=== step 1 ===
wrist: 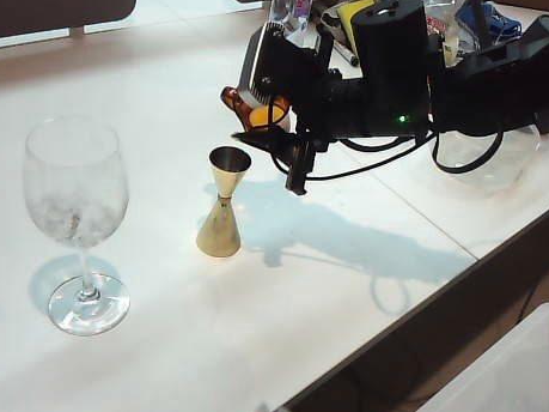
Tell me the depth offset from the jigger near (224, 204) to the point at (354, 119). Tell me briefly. I'd say -4.3 in.
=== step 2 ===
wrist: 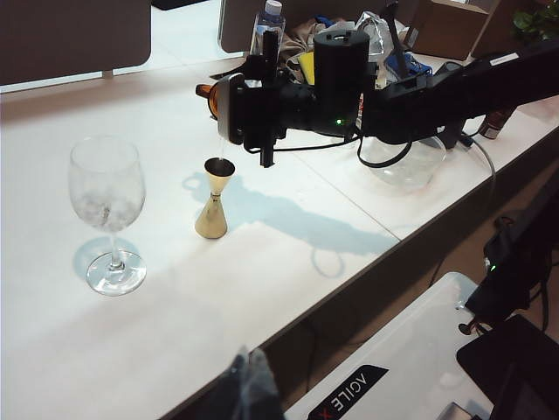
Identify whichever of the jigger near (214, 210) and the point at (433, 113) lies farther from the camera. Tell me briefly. That would be the jigger near (214, 210).
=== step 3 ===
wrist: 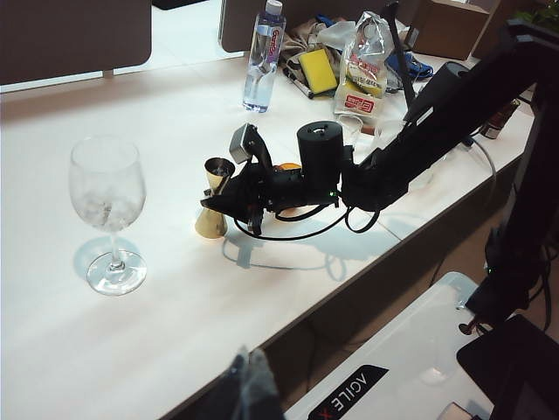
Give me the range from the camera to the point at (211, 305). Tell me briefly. 21.4 in from the camera.
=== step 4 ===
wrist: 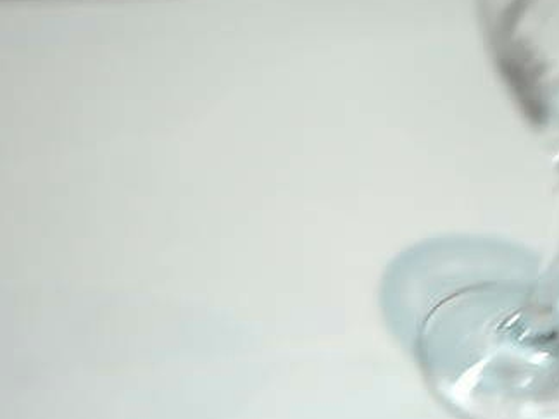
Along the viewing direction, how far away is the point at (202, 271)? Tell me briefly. Maybe 12.2 in.
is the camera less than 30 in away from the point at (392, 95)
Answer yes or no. Yes
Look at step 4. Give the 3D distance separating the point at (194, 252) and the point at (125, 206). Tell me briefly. It comes to 1.7 in.
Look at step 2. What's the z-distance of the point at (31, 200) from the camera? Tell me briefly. Close to 23.8 in.
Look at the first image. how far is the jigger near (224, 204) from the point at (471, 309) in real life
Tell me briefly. They're about 46.7 in apart.
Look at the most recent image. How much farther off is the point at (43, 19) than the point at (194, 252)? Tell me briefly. Estimated 6.7 in.
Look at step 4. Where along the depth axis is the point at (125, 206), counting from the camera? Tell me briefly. 13.5 in or so.
